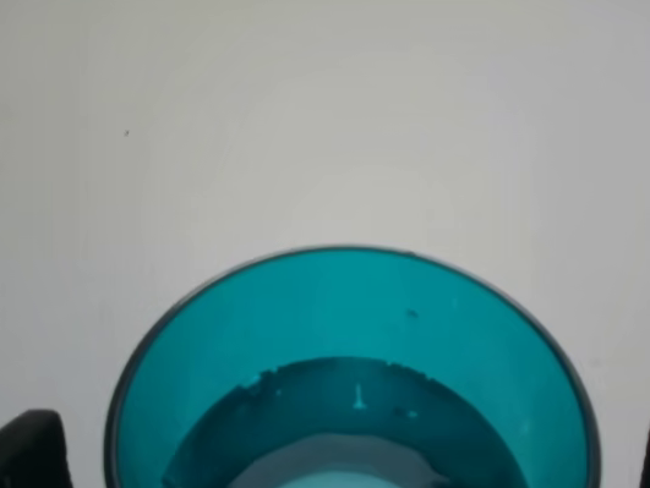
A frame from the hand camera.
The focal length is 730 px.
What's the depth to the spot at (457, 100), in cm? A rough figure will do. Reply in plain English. In this image, the depth of the spot at (457, 100) is roughly 35 centimetres.
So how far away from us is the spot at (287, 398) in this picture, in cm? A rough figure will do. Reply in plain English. The estimated depth of the spot at (287, 398) from the camera is 15 centimetres.
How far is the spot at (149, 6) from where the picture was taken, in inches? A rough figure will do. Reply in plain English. The spot at (149, 6) lies at roughly 16 inches from the camera.
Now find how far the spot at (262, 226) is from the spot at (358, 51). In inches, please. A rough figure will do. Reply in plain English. The vector from the spot at (358, 51) to the spot at (262, 226) has a length of 6 inches.
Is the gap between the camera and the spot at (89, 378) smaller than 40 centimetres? Yes.
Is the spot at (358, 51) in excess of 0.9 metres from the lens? No.
